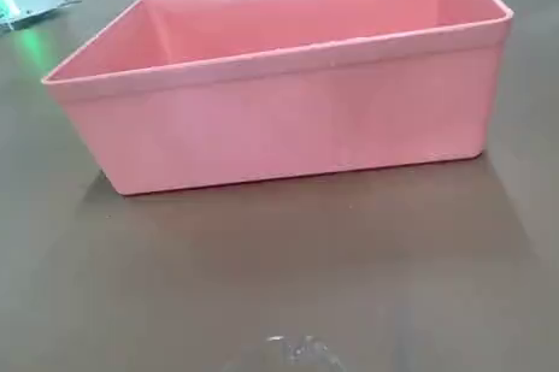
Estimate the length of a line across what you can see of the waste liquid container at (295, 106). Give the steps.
Actual span ≈ 30.4 cm
Edge pixels: (55, 98), (503, 50)
Apparent span = √((503 − 55)² + (98 − 50)²) = 451 px
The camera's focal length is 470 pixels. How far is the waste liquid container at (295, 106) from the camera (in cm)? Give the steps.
Distance from the camera = focal length × actual span ÷ apparent span = 470 × 30.4 ÷ 451 = 31.7 cm
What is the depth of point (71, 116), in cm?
33.2
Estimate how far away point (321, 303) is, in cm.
27.1
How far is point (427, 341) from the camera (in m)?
0.242
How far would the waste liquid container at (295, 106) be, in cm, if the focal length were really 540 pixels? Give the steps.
Distance from the camera = focal length × actual span ÷ apparent span = 540 × 30.4 ÷ 451 = 36.4 cm
